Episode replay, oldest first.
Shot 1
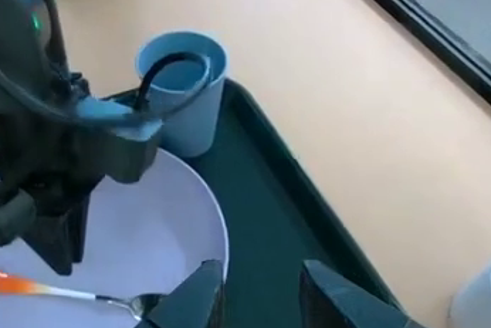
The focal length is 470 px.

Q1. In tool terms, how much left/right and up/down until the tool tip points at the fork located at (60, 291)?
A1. 157 millimeters to the left and 155 millimeters down.

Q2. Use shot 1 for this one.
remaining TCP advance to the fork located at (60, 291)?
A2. I'd say 255 millimeters.

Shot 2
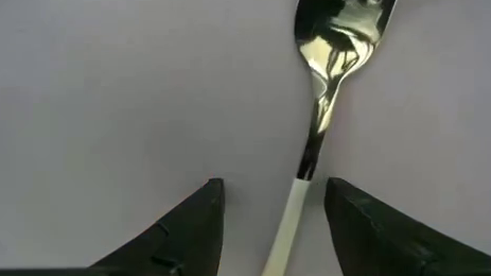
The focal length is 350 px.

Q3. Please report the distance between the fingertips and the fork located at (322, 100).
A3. About 33 millimeters.

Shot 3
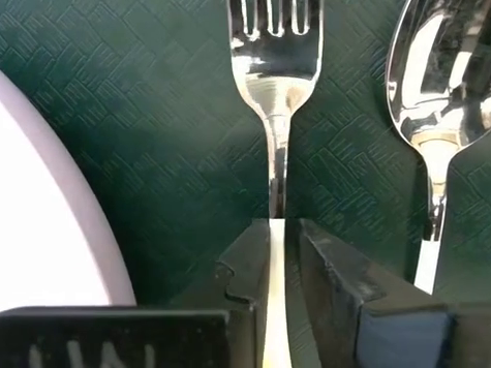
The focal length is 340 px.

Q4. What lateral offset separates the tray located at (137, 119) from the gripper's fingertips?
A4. Maybe 52 millimeters to the left.

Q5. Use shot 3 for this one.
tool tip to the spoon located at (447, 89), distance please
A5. Estimated at 63 millimeters.

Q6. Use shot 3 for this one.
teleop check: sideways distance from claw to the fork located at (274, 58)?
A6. 6 millimeters to the left.

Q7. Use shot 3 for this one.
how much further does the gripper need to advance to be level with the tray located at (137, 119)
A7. Around 20 millimeters forward.

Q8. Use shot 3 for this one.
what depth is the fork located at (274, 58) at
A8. Around 98 millimeters.

